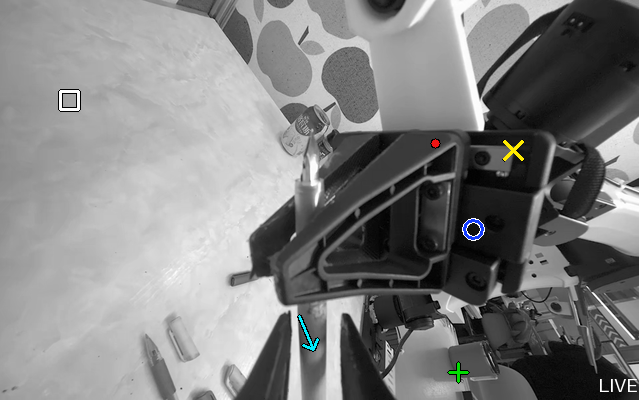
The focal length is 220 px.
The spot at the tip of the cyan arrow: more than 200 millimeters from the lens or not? no
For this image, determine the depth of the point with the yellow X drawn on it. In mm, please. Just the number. 87
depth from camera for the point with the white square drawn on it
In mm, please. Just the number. 249
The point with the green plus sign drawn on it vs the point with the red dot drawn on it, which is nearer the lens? point with the red dot drawn on it
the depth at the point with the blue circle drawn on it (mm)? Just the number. 100
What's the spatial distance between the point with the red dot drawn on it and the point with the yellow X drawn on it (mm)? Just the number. 33
